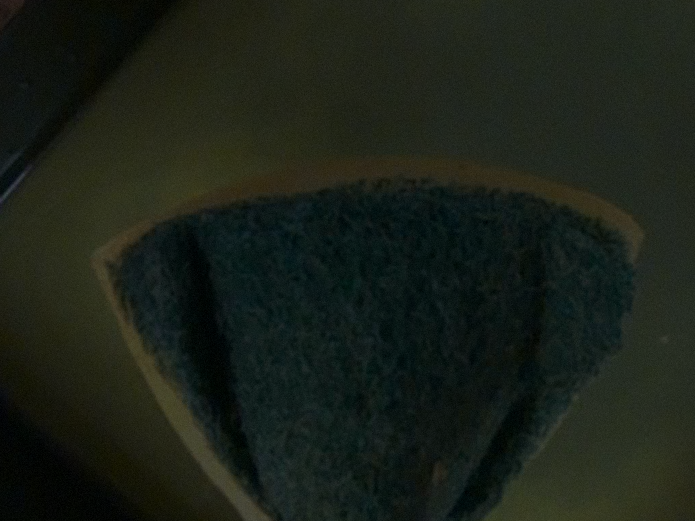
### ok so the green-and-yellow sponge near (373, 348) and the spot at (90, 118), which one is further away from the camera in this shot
The spot at (90, 118)

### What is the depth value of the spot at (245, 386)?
Around 3.5in

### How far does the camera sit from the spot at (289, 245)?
Around 3.5in

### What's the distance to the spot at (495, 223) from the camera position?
Around 3.6in

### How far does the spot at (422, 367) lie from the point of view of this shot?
Around 3.4in

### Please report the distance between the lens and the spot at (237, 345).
Around 3.5in

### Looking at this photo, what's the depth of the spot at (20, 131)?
Around 6.8in

